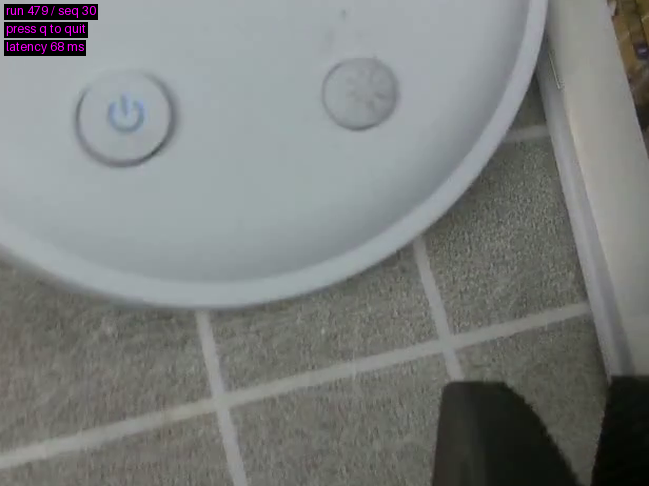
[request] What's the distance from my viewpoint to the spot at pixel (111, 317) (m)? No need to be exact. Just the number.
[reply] 0.18
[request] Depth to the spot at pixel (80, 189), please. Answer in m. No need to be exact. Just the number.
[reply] 0.16
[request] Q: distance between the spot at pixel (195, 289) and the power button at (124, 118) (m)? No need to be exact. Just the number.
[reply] 0.03
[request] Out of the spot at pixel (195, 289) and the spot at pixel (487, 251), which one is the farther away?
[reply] spot at pixel (487, 251)
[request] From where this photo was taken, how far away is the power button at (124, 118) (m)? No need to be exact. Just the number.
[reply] 0.16
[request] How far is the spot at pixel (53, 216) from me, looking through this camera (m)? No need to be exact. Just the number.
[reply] 0.15
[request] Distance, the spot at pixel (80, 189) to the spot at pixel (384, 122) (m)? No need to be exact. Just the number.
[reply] 0.06
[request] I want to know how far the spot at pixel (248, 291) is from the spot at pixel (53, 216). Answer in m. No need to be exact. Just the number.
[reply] 0.04
